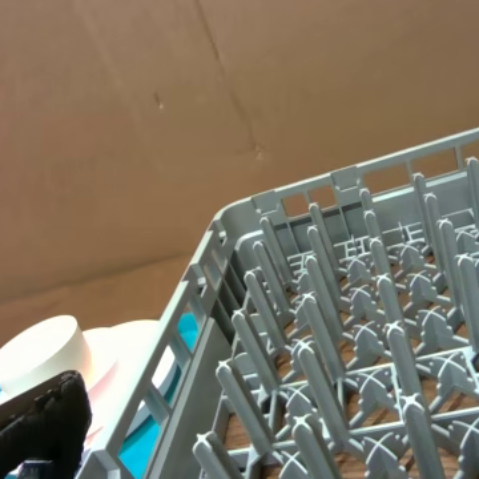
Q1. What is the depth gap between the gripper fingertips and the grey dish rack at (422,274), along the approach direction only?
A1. ~253 millimeters.

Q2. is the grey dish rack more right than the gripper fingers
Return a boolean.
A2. True

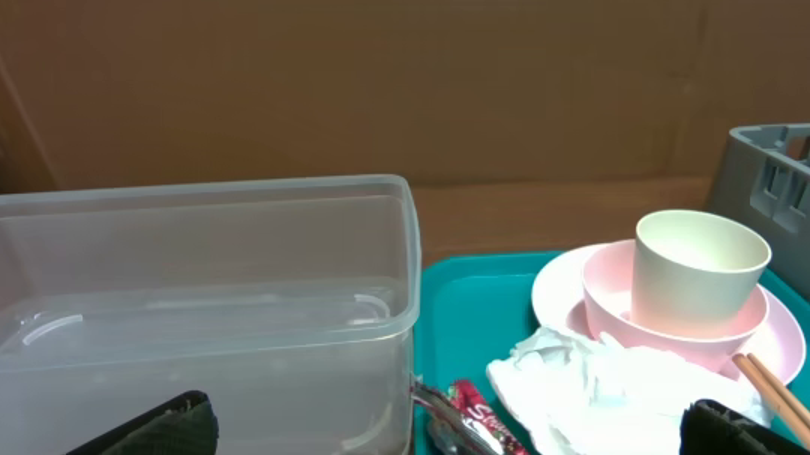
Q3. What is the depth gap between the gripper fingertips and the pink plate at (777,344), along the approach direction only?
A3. ~200 millimeters.

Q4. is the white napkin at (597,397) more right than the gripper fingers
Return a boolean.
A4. True

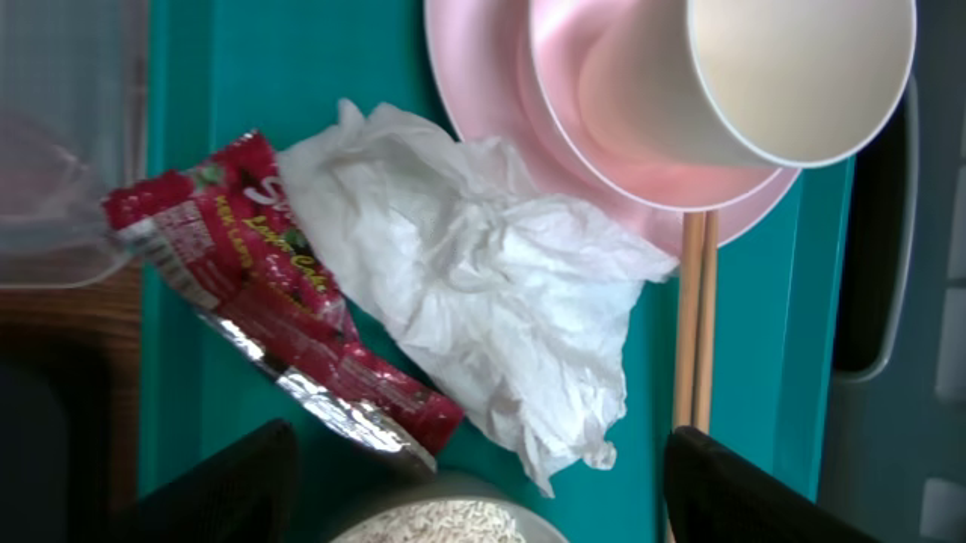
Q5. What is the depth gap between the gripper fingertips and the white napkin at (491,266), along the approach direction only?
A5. ~79 millimeters.

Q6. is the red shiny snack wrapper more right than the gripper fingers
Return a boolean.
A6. False

